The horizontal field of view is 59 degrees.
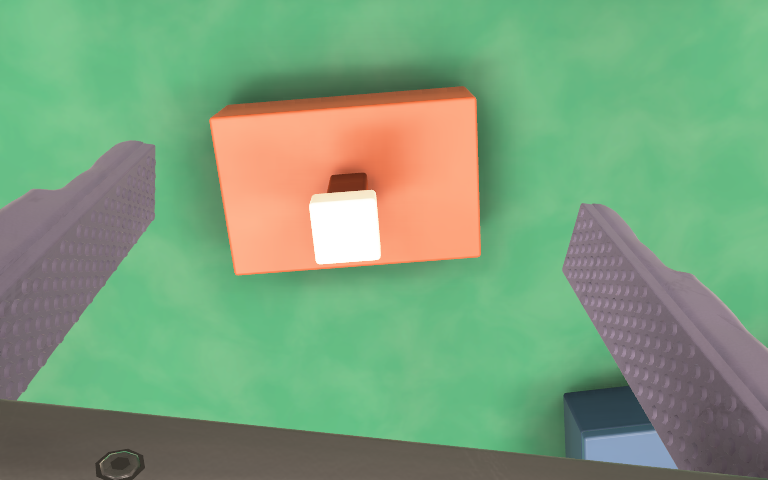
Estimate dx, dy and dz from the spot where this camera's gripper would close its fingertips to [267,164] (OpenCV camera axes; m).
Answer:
(-0.057, -0.031, 0.152)

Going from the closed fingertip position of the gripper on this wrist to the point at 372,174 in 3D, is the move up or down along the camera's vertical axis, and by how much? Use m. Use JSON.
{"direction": "up", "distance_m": 0.026}

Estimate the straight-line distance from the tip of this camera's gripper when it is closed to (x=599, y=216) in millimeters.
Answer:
69

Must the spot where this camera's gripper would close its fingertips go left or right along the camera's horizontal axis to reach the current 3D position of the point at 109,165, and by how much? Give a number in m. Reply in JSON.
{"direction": "left", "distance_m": 0.067}

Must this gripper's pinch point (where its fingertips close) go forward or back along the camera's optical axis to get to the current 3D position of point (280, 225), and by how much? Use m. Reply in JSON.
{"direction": "forward", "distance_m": 0.164}

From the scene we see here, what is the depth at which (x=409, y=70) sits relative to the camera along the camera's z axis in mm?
388

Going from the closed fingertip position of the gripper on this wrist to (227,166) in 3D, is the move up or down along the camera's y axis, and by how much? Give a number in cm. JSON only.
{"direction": "up", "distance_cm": 3.0}

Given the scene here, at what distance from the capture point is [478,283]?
1.425ft

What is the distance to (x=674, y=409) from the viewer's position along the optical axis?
0.461 feet

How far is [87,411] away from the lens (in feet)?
0.248

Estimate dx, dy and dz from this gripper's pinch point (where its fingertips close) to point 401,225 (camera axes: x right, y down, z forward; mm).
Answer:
(14, 1, 165)

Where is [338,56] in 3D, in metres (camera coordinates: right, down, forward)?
(-0.026, -0.105, 0.385)

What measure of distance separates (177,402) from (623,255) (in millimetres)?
369

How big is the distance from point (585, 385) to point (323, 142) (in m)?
0.250

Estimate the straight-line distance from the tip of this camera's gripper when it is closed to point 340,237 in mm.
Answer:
99

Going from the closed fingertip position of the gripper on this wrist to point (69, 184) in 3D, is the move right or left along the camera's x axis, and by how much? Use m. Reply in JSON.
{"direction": "left", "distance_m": 0.070}

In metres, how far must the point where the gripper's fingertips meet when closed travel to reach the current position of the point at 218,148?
0.174

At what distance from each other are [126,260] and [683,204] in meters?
0.350

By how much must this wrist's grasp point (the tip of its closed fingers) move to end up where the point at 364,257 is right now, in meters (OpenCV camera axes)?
(-0.004, 0.017, 0.101)

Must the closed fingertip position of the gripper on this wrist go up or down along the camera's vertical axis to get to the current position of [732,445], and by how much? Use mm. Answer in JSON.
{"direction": "down", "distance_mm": 46}
